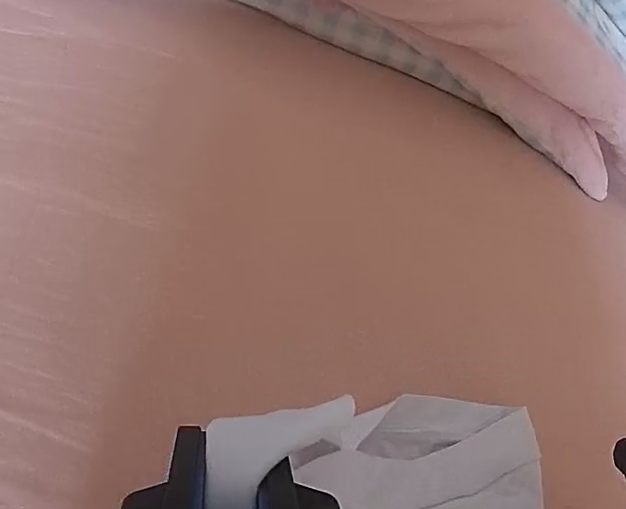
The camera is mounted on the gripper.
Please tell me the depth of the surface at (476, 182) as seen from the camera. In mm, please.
543

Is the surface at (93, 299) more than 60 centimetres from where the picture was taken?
No

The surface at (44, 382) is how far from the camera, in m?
0.274

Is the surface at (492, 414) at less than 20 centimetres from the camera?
No

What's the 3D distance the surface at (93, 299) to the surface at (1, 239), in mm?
74

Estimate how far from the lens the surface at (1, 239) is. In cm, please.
31.5

